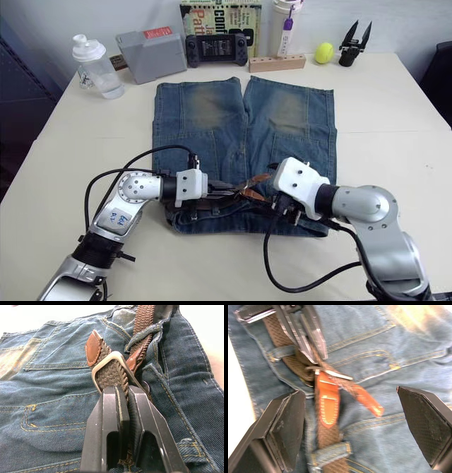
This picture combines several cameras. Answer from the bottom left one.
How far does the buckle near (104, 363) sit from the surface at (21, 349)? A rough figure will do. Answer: about 31 centimetres
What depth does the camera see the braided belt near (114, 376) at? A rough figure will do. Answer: about 10 centimetres
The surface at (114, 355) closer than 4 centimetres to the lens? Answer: no
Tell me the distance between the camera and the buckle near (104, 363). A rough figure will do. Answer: about 11 centimetres
